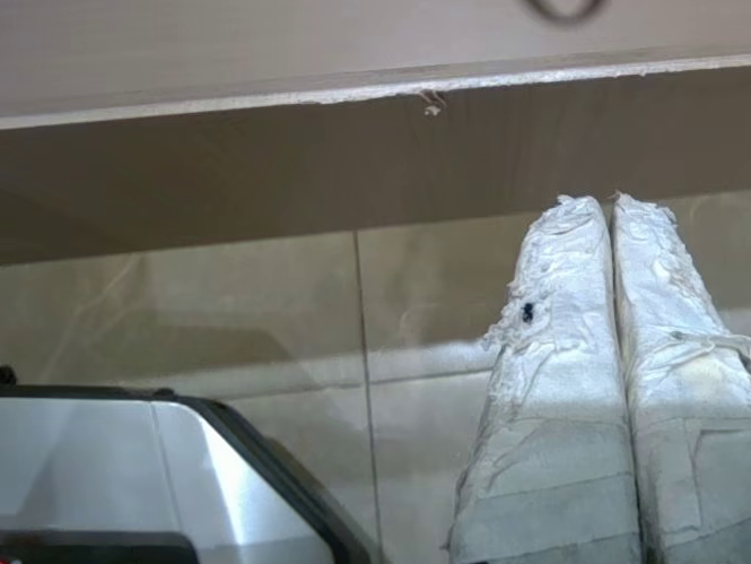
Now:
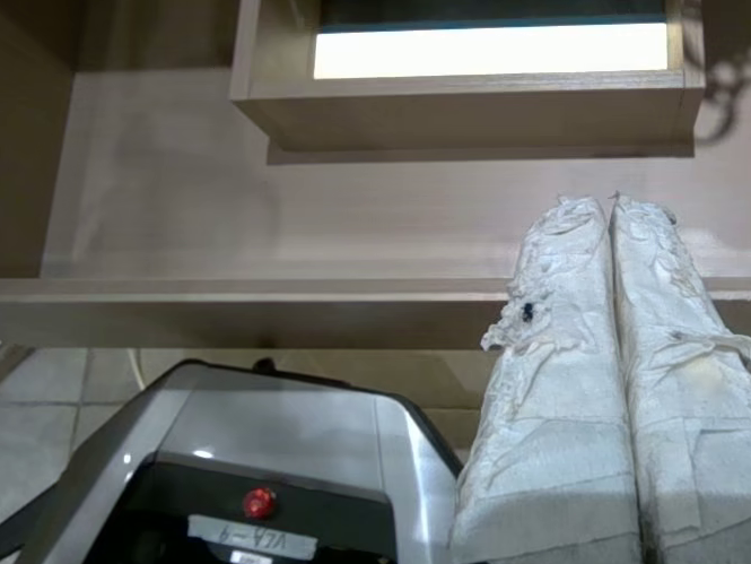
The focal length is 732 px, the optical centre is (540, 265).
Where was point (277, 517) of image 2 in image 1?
out of view
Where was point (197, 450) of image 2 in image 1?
out of view
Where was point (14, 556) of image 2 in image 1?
out of view
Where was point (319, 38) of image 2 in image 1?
out of view
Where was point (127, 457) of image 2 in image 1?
out of view
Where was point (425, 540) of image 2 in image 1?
out of view
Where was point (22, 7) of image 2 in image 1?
out of view
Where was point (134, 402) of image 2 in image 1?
out of view
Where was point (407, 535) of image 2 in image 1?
out of view
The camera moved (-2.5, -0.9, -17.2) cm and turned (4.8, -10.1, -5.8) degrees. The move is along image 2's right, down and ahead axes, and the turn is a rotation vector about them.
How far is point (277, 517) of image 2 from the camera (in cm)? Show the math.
Same point in image 1: out of view, so can't triangulate
Depth by eye ≈ 68.6 cm
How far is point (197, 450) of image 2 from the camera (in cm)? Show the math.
Same point in image 1: out of view, so can't triangulate
Depth by eye ≈ 70.6 cm
